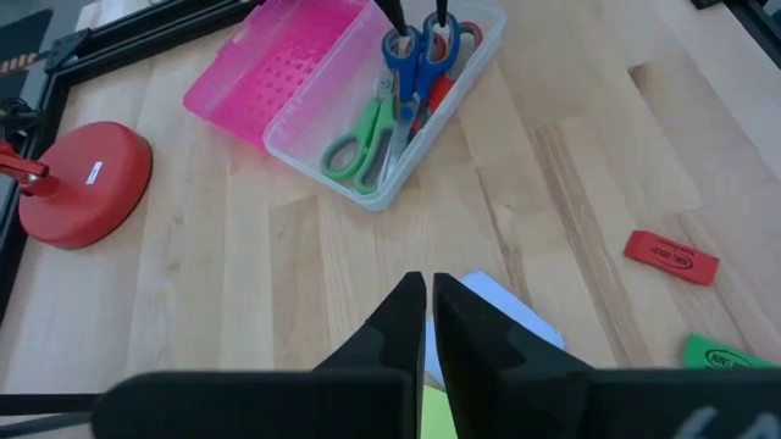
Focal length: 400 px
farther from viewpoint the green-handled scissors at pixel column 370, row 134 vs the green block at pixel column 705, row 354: green-handled scissors
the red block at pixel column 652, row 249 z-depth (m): 0.257
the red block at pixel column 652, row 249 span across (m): 0.020
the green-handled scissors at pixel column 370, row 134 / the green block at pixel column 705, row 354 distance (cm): 28.1
